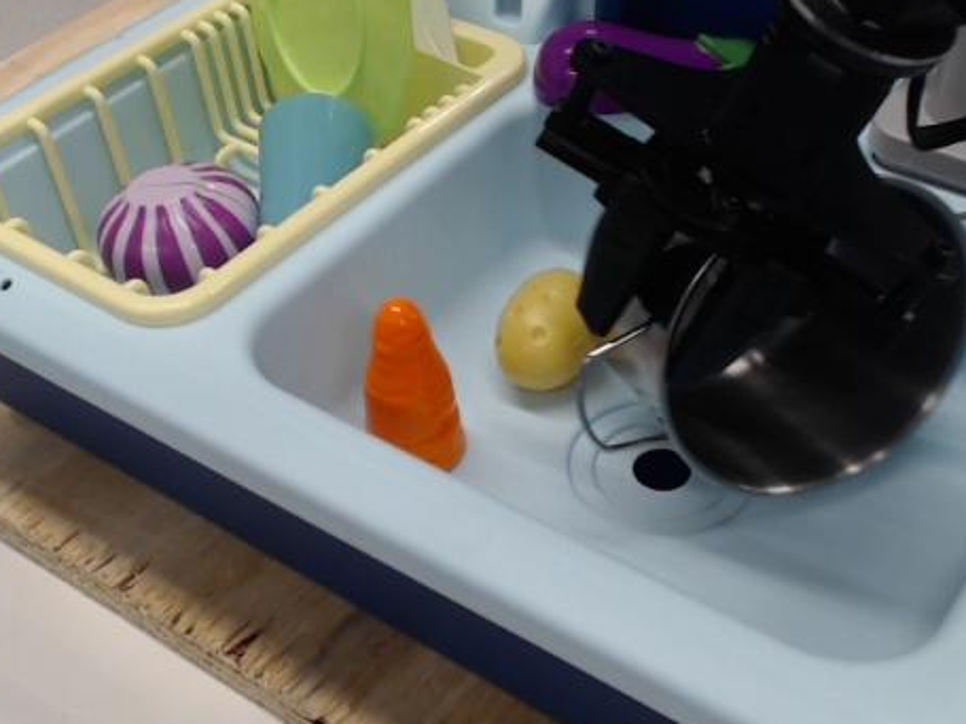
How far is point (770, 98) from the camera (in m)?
0.276
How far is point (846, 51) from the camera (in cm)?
25.2
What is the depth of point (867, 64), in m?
0.253
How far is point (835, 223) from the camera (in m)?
0.293
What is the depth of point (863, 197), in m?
0.297
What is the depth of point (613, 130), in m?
0.314
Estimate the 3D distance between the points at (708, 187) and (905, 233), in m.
0.048
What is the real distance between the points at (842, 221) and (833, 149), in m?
0.020
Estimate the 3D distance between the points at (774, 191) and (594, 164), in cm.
4.8
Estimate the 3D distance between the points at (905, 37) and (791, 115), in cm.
3.0
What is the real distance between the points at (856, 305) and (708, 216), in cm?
4.2
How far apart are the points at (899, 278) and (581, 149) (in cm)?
8.3
